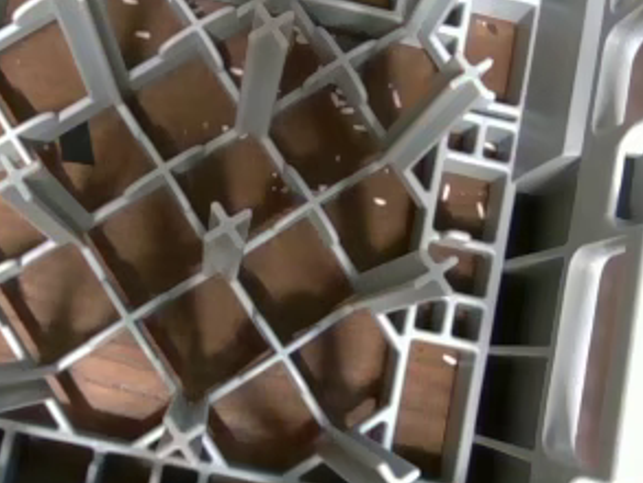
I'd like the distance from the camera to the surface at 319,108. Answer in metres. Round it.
0.27

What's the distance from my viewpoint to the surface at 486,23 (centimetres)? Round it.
29

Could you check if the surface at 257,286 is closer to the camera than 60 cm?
Yes.

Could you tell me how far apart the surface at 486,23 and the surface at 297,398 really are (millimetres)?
164

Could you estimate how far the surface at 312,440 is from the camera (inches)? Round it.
10

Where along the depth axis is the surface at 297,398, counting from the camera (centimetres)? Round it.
26

